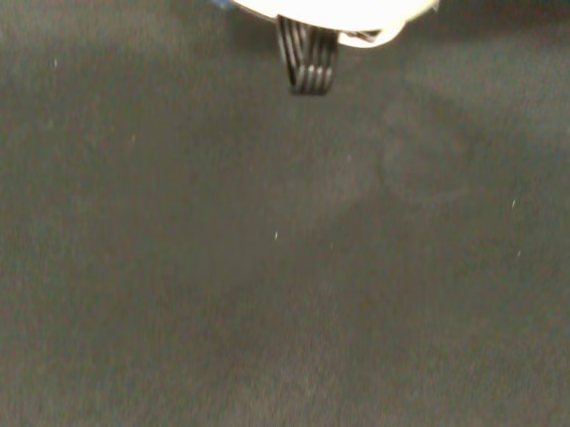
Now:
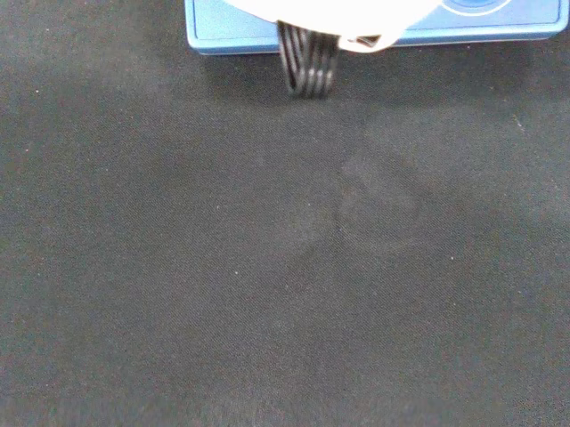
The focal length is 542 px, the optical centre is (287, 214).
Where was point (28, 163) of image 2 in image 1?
[53, 138]
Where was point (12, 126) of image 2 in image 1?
[33, 101]
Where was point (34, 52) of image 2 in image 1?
[49, 23]
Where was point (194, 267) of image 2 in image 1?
[232, 233]
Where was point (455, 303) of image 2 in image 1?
[519, 253]
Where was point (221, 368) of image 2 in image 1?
[268, 337]
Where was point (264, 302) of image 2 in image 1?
[308, 265]
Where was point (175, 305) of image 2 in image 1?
[215, 274]
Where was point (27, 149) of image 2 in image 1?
[50, 123]
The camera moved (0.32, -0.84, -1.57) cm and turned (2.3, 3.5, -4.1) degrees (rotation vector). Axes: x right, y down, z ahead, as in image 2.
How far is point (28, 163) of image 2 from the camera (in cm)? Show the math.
In image 1: (53, 138)
Lens distortion: small
Corrected for the turn = (53, 138) rotated by (-2.3, -3.5, 4.1) degrees = (20, 140)
Parallax in y = 140 - 163 = -23 px
Pixels from centre = 140 - 214 = -74 px
Depth = (focal length × move down - pixels from centre × move ahead) / parallax = (542 × (-0.84) - (-74) × (-1.57)) / (-23) = (-455.28 - 116.18) / (-23) = -571.46 / (-23) = 24.8 cm
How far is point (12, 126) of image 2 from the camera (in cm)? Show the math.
In image 1: (33, 101)
Lens distortion: small
Corrected for the turn = (33, 101) rotated by (-2.3, -3.5, 4.1) degrees = (2, 101)
Parallax in y = 101 - 126 = -25 px
Pixels from centre = 101 - 214 = -113 px
Depth = (focal length × move down - pixels from centre × move ahead) / parallax = (542 × (-0.84) - (-113) × (-1.57)) / (-25) = (-455.28 - 177.41) / (-25) = -632.69 / (-25) = 25.3 cm
